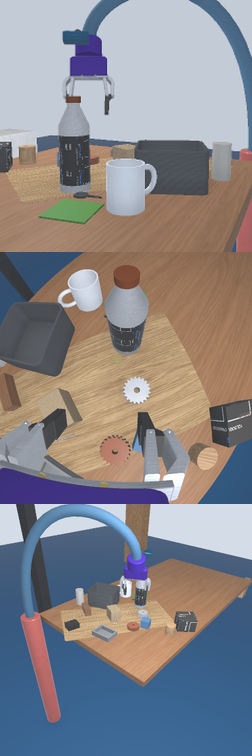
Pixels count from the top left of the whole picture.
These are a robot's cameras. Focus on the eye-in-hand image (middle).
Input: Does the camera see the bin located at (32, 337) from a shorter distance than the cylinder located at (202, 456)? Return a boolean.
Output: false
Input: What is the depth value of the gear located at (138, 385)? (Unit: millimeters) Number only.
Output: 298
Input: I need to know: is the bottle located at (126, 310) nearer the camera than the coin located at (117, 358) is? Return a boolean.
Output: true
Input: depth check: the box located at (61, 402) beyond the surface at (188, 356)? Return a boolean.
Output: false
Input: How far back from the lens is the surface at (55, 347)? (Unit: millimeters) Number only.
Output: 281
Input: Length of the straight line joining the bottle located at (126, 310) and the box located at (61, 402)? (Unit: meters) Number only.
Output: 0.183
